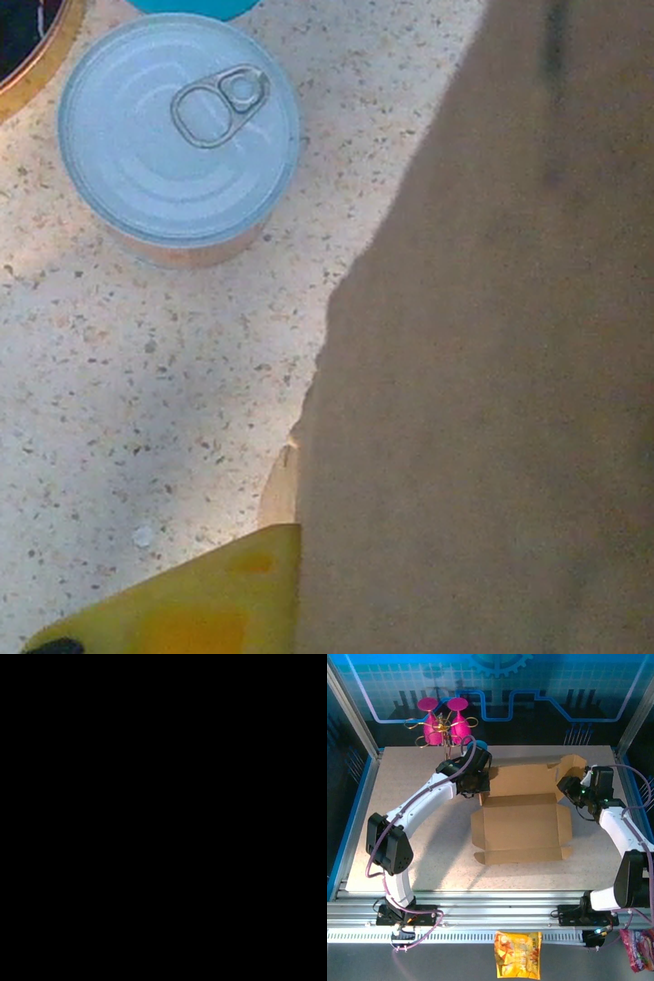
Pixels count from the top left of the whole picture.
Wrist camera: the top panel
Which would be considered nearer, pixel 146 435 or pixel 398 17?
pixel 146 435

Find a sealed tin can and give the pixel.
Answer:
[178, 139]

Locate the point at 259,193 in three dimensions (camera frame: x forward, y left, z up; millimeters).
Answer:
(222, 21, 42)

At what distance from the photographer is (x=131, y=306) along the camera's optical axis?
0.887 feet

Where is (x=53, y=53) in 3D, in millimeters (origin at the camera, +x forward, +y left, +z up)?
(262, 105, 105)

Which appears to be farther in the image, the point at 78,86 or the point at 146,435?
the point at 146,435

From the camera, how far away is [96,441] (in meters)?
0.265

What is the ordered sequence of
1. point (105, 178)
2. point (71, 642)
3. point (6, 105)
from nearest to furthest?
point (71, 642)
point (105, 178)
point (6, 105)

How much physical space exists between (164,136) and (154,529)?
146 millimetres

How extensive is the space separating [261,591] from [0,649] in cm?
23.1

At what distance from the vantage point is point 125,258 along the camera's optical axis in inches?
10.67

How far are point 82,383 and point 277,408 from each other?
0.247 ft

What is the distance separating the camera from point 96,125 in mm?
213

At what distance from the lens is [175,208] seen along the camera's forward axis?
0.216 m

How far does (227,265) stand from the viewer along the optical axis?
0.279 m

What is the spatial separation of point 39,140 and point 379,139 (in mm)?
136

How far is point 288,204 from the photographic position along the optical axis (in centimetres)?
28.5

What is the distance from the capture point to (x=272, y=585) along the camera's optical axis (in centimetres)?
7.4
